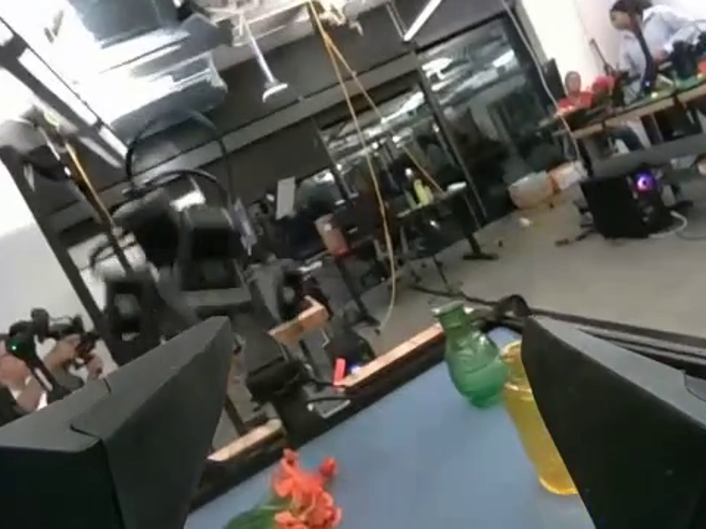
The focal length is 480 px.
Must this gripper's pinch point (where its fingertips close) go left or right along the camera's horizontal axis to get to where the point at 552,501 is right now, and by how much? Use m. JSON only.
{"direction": "right", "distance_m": 0.161}

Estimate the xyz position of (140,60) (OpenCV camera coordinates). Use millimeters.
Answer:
(-1551, -1485, 3412)

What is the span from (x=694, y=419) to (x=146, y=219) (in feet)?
1.60

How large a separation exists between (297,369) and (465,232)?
4349 millimetres

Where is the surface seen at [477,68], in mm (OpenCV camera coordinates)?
(1277, -2022, 4911)

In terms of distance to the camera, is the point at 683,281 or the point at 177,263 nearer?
the point at 177,263

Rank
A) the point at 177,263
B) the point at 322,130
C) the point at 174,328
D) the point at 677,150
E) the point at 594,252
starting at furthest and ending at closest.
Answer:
the point at 322,130 → the point at 594,252 → the point at 677,150 → the point at 177,263 → the point at 174,328

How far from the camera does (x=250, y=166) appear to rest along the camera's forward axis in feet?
15.44

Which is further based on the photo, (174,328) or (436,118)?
(436,118)

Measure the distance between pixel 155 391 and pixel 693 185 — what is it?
13.579 feet

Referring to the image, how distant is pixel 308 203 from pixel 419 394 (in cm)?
418.9

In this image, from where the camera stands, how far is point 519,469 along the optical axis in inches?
18.28

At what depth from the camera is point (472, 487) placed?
0.47m

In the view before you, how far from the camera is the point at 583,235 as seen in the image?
4038mm

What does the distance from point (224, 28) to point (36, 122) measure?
1.56 m

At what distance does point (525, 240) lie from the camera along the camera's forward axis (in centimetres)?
477.8

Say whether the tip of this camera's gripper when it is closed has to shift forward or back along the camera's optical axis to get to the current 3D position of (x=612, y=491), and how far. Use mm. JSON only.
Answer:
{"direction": "back", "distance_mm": 30}

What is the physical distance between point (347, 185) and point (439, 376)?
422.0 cm

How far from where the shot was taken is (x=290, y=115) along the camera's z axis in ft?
15.47

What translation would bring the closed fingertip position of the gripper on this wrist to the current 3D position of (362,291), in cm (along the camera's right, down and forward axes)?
(8.2, 25.0, 464.1)

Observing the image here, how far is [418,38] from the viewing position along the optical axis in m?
4.83

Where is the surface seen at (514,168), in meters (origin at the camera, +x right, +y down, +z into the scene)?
(1.688, -1.013, 5.037)

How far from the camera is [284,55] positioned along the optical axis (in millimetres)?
4688

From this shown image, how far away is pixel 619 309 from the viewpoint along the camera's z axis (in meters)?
2.56

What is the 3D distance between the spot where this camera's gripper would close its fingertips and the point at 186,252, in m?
0.40

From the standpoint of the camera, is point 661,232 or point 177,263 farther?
point 661,232

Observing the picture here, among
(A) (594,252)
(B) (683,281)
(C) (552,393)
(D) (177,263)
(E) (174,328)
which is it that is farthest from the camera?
(A) (594,252)
